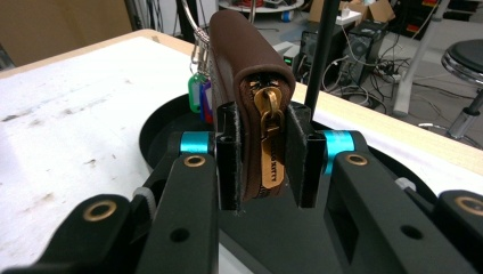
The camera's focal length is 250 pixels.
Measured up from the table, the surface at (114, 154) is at 0 mm.
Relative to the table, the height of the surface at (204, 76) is 73 mm.
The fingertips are 117 mm off the table.
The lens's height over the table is 197 mm.
